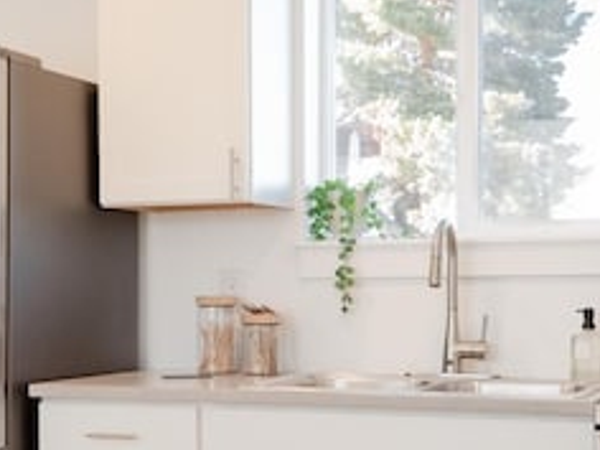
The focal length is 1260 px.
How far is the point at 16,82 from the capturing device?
3119 mm

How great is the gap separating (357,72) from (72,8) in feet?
2.93

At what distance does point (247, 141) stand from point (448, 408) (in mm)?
961

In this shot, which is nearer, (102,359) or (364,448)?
(364,448)

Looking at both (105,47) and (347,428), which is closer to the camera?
(347,428)

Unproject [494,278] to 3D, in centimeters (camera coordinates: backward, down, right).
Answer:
(-332, 14, 51)

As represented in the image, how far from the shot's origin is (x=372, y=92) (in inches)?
142

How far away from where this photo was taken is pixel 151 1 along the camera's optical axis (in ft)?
11.1

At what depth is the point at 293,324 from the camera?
3.52 metres

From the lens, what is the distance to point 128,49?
341 centimetres

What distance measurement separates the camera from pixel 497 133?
11.4ft

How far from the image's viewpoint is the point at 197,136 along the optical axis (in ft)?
10.9

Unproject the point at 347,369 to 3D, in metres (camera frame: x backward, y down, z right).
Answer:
(-3.45, 0.40, 0.13)

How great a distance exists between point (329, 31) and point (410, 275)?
2.52ft

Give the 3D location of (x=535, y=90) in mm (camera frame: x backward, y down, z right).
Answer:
(-3442, -361, 634)

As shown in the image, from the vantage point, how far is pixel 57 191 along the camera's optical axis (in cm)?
329

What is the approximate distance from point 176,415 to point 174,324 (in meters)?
0.71

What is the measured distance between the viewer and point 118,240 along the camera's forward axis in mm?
3579

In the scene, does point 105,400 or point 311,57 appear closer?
point 105,400

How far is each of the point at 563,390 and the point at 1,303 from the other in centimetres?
136

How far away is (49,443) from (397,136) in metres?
1.29
